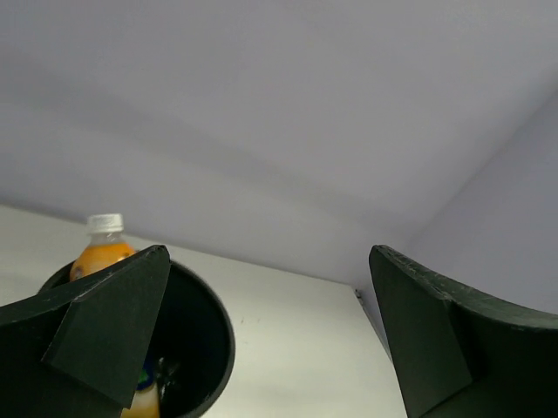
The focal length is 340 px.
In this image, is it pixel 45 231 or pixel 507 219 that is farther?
pixel 507 219

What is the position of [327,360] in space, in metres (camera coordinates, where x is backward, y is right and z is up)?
(-0.809, 0.109, -0.350)

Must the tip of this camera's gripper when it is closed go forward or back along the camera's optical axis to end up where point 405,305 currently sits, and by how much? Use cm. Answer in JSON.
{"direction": "back", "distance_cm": 4.0}

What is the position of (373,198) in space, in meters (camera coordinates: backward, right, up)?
(-0.892, 0.241, 0.039)

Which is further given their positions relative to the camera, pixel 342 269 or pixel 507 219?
pixel 342 269

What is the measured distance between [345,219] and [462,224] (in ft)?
1.057

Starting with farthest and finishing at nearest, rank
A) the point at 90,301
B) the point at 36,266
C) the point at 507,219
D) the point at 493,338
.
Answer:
the point at 507,219, the point at 36,266, the point at 90,301, the point at 493,338

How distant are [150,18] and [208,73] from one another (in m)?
0.118

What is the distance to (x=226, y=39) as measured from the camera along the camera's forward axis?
0.565m

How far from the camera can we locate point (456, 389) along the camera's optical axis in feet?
0.258

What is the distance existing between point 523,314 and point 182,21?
1.970ft

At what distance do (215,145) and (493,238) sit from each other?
0.709 m

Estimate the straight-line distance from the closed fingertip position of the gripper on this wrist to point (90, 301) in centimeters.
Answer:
7.5

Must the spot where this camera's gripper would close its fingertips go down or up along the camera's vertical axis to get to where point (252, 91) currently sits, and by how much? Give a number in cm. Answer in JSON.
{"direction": "up", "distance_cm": 24.4}

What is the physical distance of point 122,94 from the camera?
0.573 m

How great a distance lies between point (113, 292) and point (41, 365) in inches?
1.25

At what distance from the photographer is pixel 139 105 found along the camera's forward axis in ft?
1.942

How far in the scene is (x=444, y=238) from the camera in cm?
95.5

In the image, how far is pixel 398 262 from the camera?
0.118 metres

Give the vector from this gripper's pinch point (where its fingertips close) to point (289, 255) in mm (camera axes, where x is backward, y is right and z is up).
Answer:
(-784, 27, -97)

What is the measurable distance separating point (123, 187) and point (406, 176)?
0.667m

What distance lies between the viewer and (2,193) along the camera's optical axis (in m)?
0.617

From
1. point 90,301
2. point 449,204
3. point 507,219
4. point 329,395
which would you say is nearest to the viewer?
point 90,301

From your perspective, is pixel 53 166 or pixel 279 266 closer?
pixel 53 166

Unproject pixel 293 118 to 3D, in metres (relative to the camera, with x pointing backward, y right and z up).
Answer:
(-0.689, 0.024, 0.192)

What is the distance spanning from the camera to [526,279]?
0.765m

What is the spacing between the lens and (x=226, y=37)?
0.564 meters
